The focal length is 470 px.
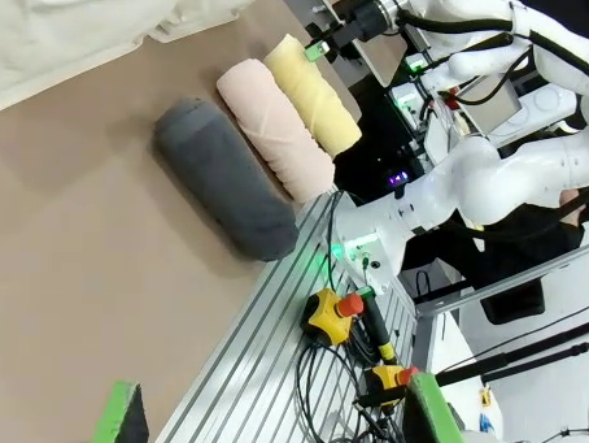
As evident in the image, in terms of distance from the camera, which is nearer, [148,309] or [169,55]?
[148,309]

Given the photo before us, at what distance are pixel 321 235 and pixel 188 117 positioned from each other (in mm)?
574

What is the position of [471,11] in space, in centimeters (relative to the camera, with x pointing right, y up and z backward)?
(28.3, 33.8, -66.6)

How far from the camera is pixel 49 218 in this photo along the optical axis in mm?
363

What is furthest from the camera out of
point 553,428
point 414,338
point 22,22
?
point 553,428

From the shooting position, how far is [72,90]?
0.44m

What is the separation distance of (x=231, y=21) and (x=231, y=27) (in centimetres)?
1.3

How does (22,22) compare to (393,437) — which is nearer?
(22,22)

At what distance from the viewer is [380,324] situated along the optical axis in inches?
37.70

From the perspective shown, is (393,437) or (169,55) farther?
(393,437)

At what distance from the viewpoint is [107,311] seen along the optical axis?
1.227ft

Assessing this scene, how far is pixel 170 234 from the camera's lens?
471 millimetres

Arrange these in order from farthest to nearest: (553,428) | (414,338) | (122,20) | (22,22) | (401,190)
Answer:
(553,428), (414,338), (401,190), (122,20), (22,22)

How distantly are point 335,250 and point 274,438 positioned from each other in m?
0.45

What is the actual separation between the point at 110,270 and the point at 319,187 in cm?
34.3

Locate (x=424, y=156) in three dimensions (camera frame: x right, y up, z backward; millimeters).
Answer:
(622, 314, -2182)

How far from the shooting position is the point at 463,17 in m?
0.68

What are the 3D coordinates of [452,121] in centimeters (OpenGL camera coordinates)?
(91.6, 58.8, -260.3)

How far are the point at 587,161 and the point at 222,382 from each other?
27.89 inches

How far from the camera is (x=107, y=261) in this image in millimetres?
394

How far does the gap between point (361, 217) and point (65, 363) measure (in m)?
0.80

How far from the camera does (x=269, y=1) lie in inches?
38.35

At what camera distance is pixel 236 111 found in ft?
2.11
